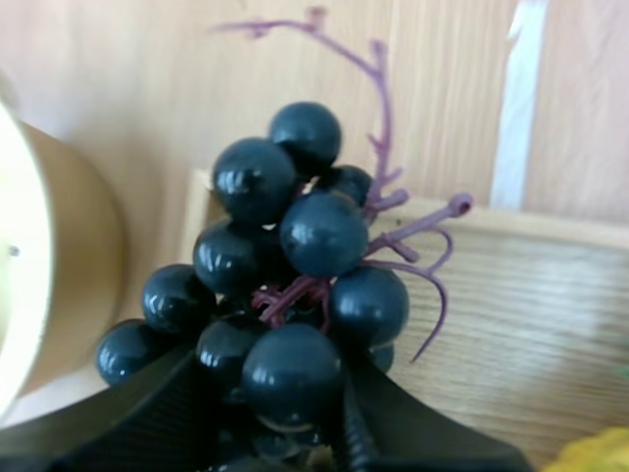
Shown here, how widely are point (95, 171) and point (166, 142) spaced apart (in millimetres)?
41

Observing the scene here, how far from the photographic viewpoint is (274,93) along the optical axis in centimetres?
19.0

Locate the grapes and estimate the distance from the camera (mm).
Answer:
(286, 277), 106 mm

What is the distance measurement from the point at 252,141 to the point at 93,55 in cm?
17.2

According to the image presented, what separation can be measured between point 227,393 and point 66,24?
8.90 inches

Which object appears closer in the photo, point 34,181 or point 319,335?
point 319,335

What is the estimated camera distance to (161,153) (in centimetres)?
20.2

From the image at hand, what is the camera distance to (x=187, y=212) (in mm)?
197

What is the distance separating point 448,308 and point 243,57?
0.495 ft

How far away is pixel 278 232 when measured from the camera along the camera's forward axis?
0.102 metres

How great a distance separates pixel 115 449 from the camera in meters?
0.061

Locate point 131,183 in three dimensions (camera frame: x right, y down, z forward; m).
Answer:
(-0.094, -0.027, 0.205)

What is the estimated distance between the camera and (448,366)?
0.529 feet

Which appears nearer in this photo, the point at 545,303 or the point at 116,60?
the point at 545,303

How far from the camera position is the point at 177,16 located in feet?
0.665

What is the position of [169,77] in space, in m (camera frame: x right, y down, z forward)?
(-0.074, -0.081, 0.202)

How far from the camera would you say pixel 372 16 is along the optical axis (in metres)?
0.182

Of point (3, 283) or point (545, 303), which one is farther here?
point (3, 283)
